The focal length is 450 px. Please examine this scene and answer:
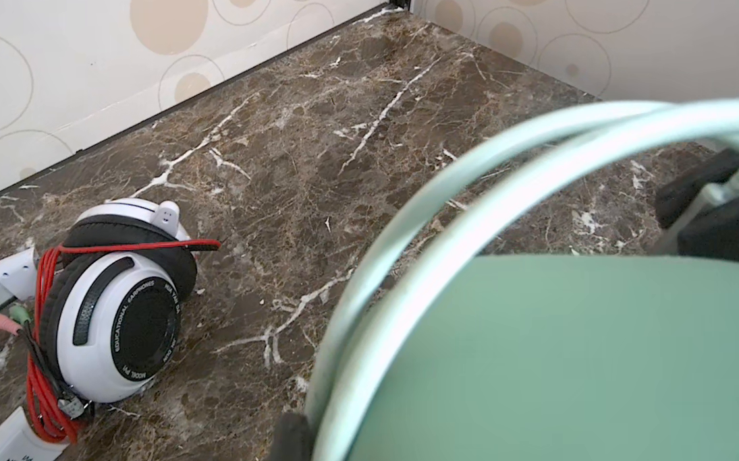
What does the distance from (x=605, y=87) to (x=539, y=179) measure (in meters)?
0.713

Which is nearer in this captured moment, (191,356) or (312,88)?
(191,356)

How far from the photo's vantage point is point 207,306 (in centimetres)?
39.1

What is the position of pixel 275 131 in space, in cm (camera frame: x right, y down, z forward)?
(-11.7, -11.5, 53.5)

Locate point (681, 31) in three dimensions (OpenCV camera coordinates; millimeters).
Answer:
(384, -235, 588)

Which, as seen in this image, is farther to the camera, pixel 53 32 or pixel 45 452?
pixel 53 32

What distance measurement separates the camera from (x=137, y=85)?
535 millimetres

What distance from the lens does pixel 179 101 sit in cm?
58.5

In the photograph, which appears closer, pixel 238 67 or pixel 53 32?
pixel 53 32

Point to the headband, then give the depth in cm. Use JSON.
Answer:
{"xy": [589, 391], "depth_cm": 6.5}

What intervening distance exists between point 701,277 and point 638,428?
3.2cm

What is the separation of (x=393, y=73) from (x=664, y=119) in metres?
0.587

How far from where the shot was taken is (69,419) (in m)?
0.281

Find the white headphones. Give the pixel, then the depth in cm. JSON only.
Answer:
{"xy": [111, 322], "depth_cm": 28.4}

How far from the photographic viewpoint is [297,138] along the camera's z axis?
0.532 meters

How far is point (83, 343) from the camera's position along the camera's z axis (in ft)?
0.914

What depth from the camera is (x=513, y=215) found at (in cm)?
7.2

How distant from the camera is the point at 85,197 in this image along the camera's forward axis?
0.450m
